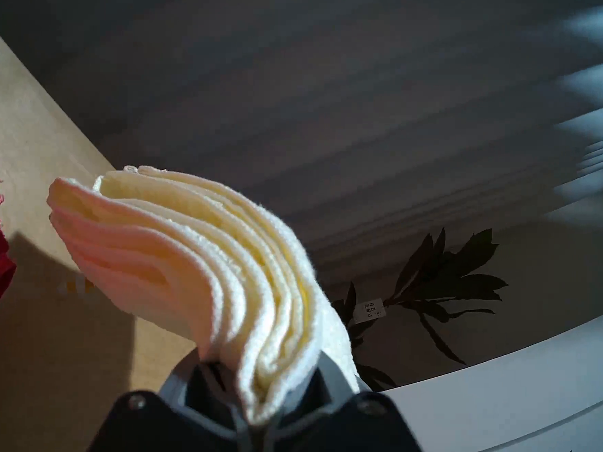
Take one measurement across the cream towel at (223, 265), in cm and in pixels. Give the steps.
Actual span: about 5.9 cm
Endpoints: (168, 329), (270, 213)
Apparent span = sqrt((270 - 168)^2 + (329 - 213)^2) = 154 px
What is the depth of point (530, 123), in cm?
105.5
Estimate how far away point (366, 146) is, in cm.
104.9
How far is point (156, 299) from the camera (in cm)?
11.9
